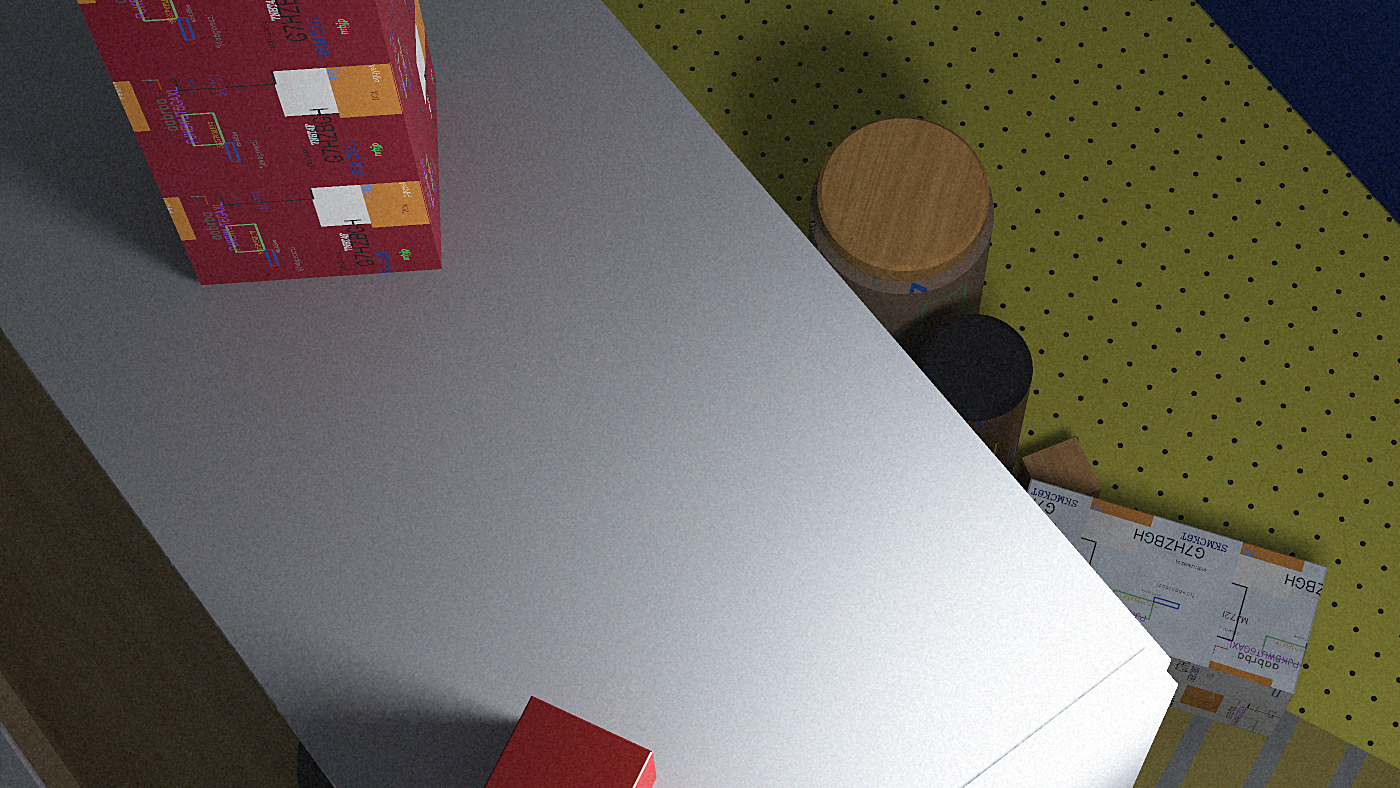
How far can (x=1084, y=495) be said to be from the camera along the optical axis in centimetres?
135.7

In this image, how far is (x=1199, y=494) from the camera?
4.713 feet

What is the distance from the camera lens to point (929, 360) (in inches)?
52.04

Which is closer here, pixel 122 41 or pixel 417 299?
pixel 122 41

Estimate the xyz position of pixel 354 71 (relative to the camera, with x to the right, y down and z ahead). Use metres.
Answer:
(-0.092, -0.086, 0.771)

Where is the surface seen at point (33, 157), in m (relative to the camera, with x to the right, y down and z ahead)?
(-0.208, -0.074, 0.906)

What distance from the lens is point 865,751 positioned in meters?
0.827

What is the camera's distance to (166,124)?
0.792 meters

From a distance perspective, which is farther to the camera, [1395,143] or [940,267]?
[1395,143]

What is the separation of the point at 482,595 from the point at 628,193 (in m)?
0.136

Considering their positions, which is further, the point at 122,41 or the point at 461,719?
the point at 461,719

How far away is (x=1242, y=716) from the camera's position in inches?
53.96

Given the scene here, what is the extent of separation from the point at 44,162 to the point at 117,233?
1.38 inches

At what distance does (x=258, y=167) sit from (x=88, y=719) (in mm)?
223

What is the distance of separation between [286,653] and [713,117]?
72.6 cm

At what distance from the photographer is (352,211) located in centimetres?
84.7

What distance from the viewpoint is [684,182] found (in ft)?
2.945
